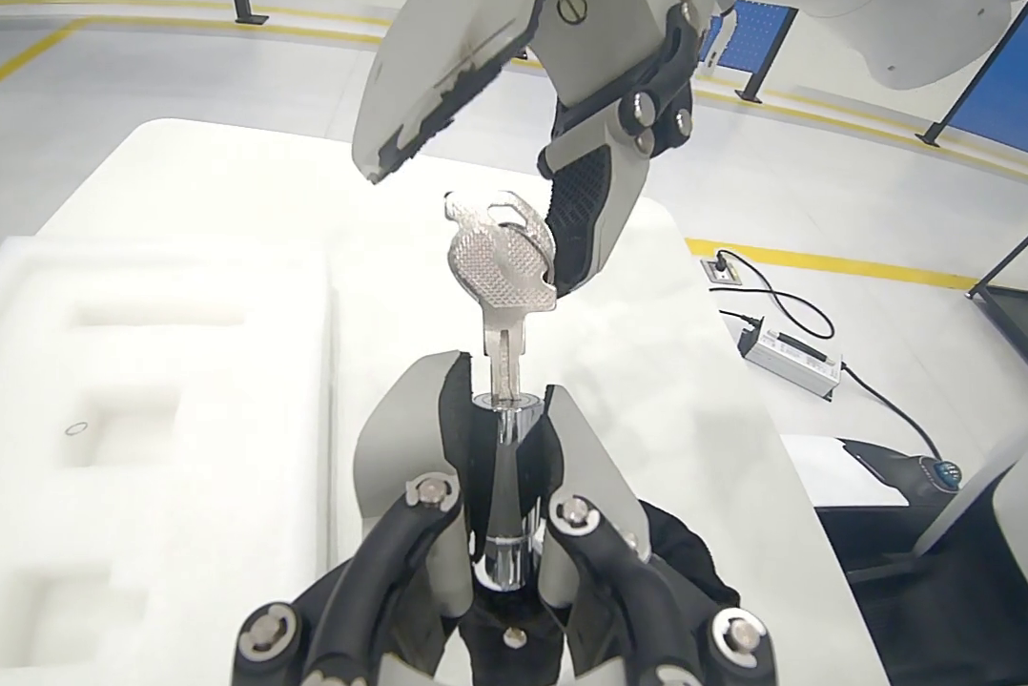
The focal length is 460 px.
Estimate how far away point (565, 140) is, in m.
0.137
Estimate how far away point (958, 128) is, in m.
2.970
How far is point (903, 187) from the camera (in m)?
2.412
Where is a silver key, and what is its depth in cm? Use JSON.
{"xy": [500, 257], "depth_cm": 9.9}
